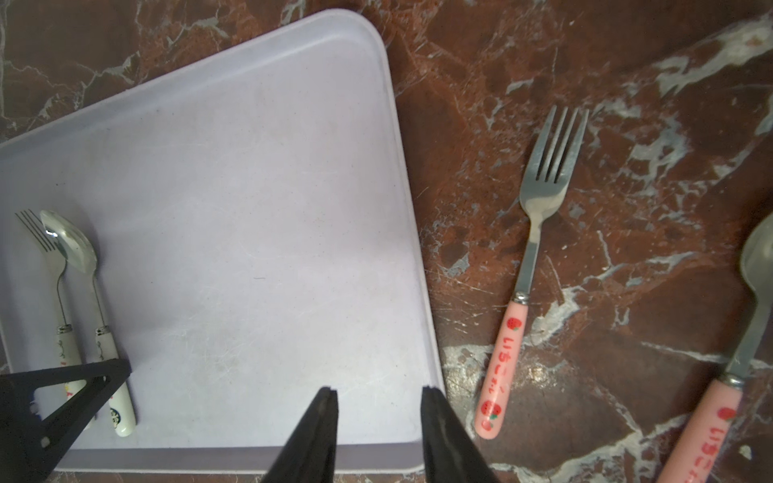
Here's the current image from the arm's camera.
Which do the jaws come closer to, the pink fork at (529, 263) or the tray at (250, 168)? The pink fork.
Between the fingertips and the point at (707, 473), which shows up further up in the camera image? The fingertips.
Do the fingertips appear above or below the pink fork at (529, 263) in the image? Below.
